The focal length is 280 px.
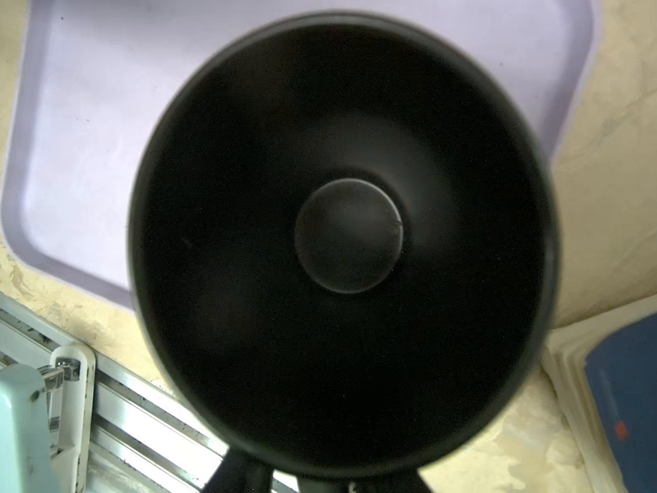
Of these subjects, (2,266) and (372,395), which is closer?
(372,395)

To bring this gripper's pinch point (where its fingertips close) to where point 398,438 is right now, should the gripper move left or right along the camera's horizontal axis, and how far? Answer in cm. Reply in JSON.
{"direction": "right", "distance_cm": 2.1}

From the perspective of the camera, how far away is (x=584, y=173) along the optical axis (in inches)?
5.59

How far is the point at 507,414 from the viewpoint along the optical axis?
0.509 feet

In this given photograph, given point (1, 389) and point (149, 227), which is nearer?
point (149, 227)

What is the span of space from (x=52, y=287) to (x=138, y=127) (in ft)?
0.415

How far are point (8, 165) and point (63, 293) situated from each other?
0.086 m

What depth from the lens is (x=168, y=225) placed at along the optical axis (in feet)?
0.229

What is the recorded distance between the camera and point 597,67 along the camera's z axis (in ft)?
0.452

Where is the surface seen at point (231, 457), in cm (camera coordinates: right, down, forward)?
(-2.2, 4.5, 6.3)

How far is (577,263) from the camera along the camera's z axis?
0.478 feet

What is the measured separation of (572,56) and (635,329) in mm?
119

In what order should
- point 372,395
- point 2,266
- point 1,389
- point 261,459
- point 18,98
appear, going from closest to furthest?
point 261,459, point 372,395, point 1,389, point 18,98, point 2,266

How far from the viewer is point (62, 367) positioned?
0.600 feet

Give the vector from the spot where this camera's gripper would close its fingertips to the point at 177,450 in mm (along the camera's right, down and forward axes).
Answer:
(-98, 81, 91)

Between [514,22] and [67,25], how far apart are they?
26.2 centimetres

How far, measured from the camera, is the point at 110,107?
16.9 cm

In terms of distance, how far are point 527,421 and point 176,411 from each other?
0.212 m

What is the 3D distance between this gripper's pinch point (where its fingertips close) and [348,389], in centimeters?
1.7

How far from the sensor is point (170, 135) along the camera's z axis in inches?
2.49

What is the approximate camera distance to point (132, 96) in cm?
16.7

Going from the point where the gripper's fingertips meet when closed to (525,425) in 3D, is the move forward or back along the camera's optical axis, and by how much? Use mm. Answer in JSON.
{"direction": "forward", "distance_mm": 60}

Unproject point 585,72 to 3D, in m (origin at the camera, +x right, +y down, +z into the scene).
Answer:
(0.113, -0.072, 0.127)

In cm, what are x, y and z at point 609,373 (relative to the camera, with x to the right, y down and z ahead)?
(12.2, 5.2, 12.7)

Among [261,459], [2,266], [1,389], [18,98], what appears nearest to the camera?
[261,459]

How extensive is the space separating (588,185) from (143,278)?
0.627 ft
